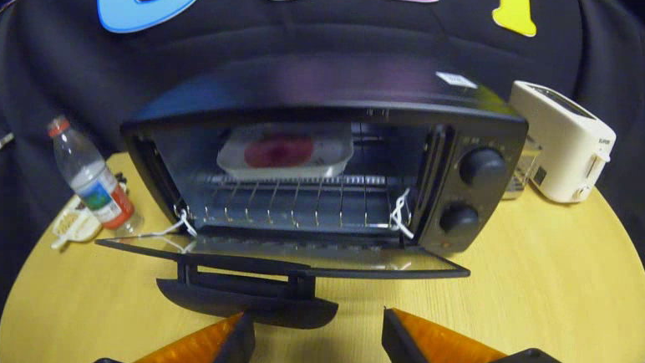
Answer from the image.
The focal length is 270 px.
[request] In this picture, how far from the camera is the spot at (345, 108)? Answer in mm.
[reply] Roughly 156 millimeters.
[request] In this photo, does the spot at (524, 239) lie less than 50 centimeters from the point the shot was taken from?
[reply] Yes.
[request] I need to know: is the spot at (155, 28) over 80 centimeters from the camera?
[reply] No.
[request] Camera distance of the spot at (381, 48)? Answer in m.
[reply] It's 0.523 meters away.
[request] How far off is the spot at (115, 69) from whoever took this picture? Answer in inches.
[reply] 19.1 inches or so.
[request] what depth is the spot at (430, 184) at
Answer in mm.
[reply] I'd estimate 195 millimeters.
